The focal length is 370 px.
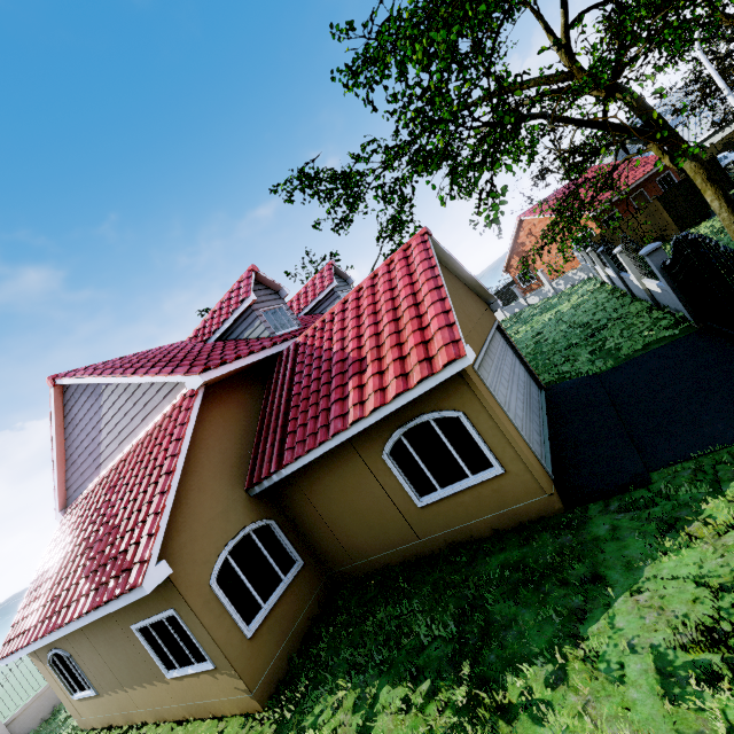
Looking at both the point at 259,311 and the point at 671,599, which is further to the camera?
the point at 259,311

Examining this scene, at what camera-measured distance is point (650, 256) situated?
31.5ft

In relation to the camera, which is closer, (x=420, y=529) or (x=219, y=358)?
(x=420, y=529)

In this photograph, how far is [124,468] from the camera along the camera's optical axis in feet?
33.6

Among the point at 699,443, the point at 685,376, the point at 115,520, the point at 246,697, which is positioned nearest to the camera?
the point at 699,443

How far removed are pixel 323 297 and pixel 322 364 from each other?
381 inches

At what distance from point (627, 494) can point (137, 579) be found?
327 inches

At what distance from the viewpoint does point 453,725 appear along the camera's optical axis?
441cm

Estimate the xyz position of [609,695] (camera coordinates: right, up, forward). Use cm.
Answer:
(244, -330, 369)

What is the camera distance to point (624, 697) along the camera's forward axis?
3600 millimetres

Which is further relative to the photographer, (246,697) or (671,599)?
(246,697)

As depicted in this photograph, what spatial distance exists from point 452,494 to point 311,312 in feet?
44.0

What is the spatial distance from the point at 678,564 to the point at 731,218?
11640 millimetres

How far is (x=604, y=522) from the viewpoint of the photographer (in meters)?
5.68

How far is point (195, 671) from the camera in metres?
7.38

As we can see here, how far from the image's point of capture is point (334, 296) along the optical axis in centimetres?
1797

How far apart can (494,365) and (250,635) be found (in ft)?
25.2

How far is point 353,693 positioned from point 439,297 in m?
6.82

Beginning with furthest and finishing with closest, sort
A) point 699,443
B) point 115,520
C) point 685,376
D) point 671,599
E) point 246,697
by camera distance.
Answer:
point 115,520 → point 685,376 → point 246,697 → point 699,443 → point 671,599

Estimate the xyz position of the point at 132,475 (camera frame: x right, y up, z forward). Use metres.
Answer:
(-5.91, -2.73, 9.24)

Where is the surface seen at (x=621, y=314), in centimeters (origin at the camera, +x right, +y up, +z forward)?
(967, 199, 1397)

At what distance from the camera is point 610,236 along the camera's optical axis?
77.3 feet

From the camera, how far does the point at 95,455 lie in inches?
484
